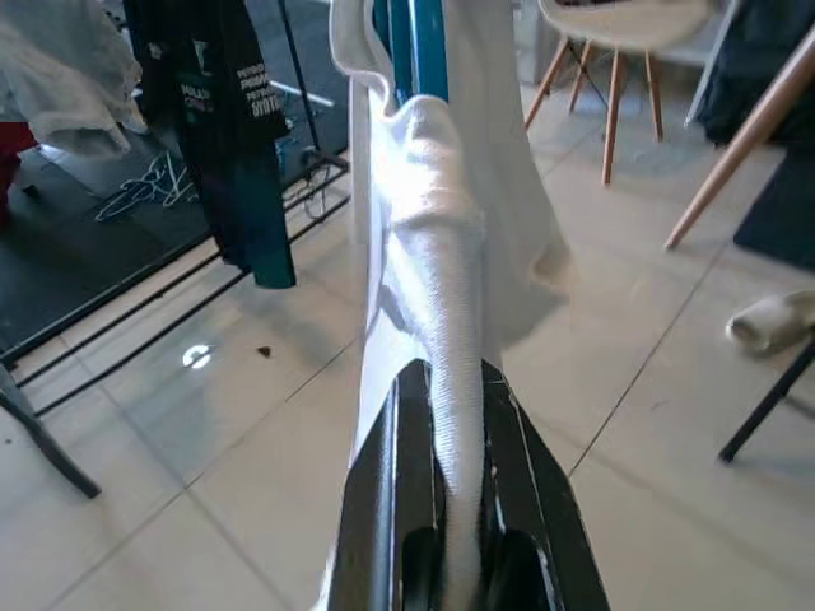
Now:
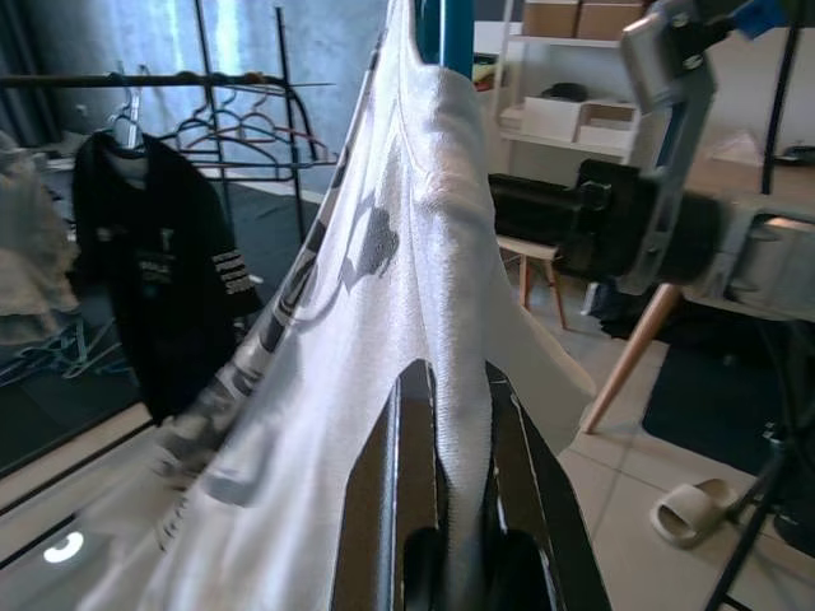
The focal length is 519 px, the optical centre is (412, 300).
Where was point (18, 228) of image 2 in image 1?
[78, 48]
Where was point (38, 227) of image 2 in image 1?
[97, 47]
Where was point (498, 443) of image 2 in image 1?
on the gripper
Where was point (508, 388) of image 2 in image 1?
on the gripper
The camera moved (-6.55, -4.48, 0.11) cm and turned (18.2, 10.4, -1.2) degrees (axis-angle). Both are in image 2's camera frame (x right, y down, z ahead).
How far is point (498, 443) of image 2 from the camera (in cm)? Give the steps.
Match in image 1: it moves with the camera, so can't triangulate
Depth: about 7.4 cm
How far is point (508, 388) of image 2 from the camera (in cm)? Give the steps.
Match in image 1: it moves with the camera, so can't triangulate
Depth: about 8.4 cm
